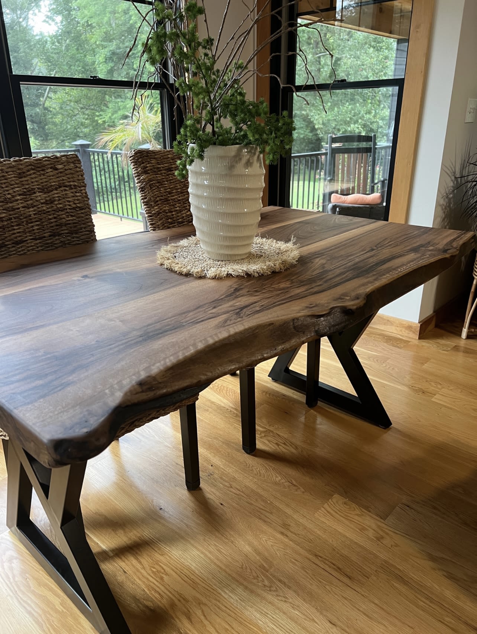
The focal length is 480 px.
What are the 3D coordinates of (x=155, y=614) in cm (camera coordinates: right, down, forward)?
(-20, 72, 117)

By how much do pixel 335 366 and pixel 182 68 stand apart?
1.51 metres

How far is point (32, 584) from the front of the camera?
1.25 metres

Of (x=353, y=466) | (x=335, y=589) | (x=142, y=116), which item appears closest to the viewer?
(x=335, y=589)

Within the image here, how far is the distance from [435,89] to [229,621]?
228cm

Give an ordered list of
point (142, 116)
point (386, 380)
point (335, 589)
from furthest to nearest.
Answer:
1. point (142, 116)
2. point (386, 380)
3. point (335, 589)

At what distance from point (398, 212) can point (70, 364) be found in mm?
2111

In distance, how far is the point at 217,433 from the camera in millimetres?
1853

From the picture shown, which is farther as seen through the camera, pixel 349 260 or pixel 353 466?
pixel 353 466

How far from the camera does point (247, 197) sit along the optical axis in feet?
4.09

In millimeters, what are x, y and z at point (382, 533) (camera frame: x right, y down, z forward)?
(415, 621, 1389)

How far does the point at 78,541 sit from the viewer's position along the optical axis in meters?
1.01

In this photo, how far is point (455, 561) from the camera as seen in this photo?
4.26 feet

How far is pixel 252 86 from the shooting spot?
2.85 meters

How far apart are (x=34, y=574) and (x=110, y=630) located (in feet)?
1.10

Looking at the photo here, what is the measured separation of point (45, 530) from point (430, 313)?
2.14m

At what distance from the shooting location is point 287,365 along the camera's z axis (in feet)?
7.03

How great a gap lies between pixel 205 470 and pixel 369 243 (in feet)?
3.06

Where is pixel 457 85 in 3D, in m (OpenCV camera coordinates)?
(1.01, -1.06, 2.22)

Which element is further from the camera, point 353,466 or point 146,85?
point 146,85

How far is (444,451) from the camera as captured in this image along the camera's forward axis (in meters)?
1.72

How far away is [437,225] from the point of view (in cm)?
245

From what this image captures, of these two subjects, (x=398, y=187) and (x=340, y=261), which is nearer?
(x=340, y=261)
